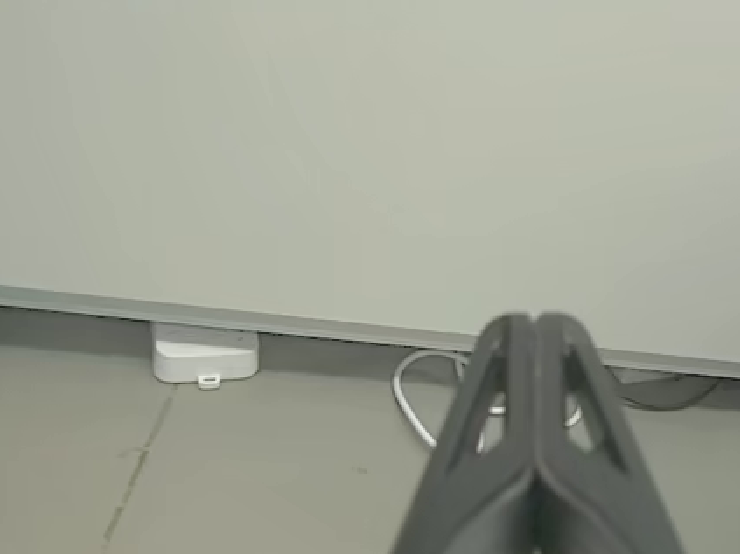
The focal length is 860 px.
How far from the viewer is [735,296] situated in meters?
0.777

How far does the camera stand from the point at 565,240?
29.76 inches

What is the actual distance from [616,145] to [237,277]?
35.4cm

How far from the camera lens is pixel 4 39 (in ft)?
2.292

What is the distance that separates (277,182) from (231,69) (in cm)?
10.0

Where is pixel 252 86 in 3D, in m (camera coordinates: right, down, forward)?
(-0.087, -0.149, 0.702)

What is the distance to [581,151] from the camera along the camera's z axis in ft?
2.323

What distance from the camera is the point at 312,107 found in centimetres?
70.7

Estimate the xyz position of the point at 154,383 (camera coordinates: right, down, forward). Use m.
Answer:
(-0.192, 0.099, 0.848)

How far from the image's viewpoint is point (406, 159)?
2.379 feet

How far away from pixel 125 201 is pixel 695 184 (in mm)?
486

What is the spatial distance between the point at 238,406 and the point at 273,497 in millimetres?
116

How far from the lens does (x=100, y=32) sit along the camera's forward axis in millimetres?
688

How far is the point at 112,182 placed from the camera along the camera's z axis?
757 millimetres

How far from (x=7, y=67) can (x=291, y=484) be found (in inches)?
15.53

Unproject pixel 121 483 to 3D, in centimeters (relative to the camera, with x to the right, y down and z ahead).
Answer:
(-19.4, 16.7, 74.4)

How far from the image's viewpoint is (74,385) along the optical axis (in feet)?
2.742
